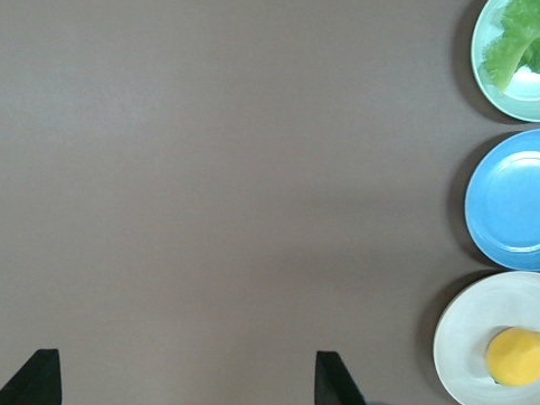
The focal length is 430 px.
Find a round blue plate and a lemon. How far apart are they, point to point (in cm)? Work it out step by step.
Round blue plate: pixel (518, 189), depth ~ 60.5 cm
Lemon: pixel (518, 352), depth ~ 60.2 cm
Difference in the image plane ~ 22.9 cm
Depth difference = 60.5 - 60.2 = 0.3 cm
Distance = sqrt(difference in the image plane**2 + depth difference**2) = sqrt(22.9**2 + 0.3**2) = 22.9 cm
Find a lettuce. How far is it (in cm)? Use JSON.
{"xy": [532, 41], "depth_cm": 56.3}
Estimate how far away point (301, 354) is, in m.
0.655
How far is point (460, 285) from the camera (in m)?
0.635
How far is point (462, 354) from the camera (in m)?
0.644
